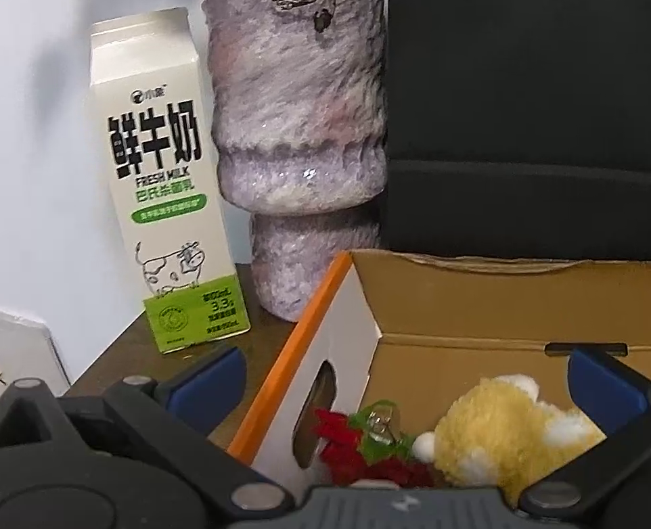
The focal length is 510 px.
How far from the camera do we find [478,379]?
0.31m

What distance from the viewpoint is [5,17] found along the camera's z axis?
1.600 ft

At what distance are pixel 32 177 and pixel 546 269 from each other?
24.17 inches

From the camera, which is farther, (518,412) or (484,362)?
(484,362)

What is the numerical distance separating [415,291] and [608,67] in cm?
18.7

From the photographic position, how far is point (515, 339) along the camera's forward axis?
12.82 inches

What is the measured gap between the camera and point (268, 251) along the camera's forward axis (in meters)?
0.37

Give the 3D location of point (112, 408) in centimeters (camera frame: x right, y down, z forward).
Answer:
(-4.1, 2.8, 8.8)

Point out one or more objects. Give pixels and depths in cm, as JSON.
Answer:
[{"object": "yellow plush toy", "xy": [505, 438], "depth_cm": 19.7}, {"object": "milk carton", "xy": [166, 179], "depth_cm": 31.7}]

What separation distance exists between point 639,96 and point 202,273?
1.011 ft

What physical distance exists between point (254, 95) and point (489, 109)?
145 millimetres

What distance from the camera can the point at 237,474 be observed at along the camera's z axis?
0.07 m

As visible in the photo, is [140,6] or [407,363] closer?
[407,363]

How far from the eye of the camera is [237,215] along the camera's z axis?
1.335 feet

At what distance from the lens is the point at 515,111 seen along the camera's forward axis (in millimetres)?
272

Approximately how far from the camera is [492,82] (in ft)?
0.88

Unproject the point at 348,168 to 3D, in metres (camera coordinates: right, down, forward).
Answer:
(0.014, -0.062, 0.320)

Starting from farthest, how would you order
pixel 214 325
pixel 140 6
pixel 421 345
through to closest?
pixel 140 6, pixel 214 325, pixel 421 345
